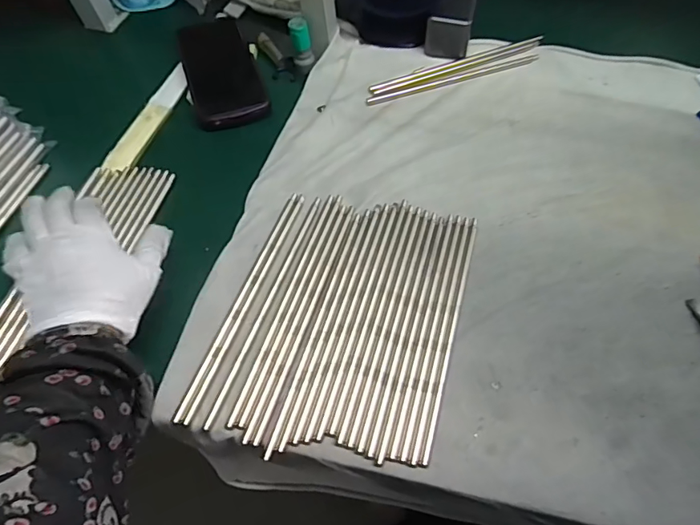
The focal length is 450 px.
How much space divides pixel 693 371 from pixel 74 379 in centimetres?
45.5

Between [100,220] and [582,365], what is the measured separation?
410 mm

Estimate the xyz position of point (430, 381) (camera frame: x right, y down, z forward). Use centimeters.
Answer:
(6.4, 9.4, 34.9)

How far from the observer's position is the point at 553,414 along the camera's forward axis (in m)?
0.336

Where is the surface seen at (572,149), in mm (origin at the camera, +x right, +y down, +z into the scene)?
(242, -122, 463)

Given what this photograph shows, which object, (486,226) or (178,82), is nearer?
(486,226)

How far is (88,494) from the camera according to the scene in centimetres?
27.9

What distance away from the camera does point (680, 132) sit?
18.06 inches

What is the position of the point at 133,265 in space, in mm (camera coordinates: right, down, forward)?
(-164, 3, 371)

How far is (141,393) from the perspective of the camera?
1.130ft

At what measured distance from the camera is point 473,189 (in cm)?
44.8

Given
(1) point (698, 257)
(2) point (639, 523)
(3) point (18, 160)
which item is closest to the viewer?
(2) point (639, 523)

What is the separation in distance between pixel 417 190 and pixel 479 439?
24.0cm

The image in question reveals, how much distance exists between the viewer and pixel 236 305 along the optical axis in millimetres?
398

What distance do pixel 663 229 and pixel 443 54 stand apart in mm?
328

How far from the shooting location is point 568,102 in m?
0.498

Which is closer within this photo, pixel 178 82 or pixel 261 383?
pixel 261 383

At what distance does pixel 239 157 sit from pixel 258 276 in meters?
0.162

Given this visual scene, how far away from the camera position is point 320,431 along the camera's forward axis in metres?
0.339

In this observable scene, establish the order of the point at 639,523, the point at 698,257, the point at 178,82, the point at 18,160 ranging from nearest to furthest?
the point at 639,523, the point at 698,257, the point at 18,160, the point at 178,82

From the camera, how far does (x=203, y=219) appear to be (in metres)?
0.461

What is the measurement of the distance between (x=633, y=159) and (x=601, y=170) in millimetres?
37

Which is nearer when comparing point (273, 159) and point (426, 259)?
point (426, 259)
